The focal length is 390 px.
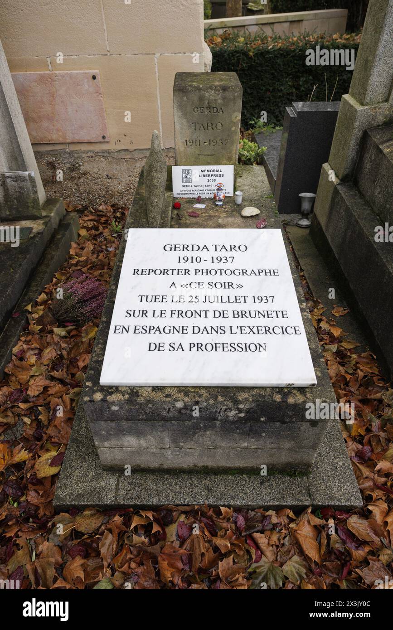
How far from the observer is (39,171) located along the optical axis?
210 inches

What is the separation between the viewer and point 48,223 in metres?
4.42

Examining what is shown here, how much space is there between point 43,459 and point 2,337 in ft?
4.24

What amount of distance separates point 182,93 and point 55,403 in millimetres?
2858

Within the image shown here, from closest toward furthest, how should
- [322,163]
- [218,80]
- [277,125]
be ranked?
[218,80]
[322,163]
[277,125]

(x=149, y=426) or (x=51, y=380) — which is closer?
(x=149, y=426)

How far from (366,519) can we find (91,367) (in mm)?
1906

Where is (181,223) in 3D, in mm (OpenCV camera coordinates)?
(-137, -815, 3504)

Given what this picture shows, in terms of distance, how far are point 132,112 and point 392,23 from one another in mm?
3022

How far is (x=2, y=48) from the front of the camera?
380 centimetres

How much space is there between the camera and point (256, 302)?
258 centimetres

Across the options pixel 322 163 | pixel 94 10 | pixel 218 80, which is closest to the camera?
pixel 218 80

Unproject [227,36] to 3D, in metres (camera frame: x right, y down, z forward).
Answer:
(0.76, -6.75, 9.56)

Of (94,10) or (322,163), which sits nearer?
(94,10)

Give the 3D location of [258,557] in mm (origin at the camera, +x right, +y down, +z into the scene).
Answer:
(352, 1377, 2238)

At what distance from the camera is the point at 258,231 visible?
3045 mm

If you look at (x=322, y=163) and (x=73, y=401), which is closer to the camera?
(x=73, y=401)

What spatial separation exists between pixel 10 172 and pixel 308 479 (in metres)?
4.06

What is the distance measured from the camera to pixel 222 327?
7.99 feet

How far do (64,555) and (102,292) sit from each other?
2.35m

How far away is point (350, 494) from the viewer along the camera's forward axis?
7.91 ft

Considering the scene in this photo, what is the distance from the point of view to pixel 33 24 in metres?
4.53

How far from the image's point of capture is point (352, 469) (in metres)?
2.51
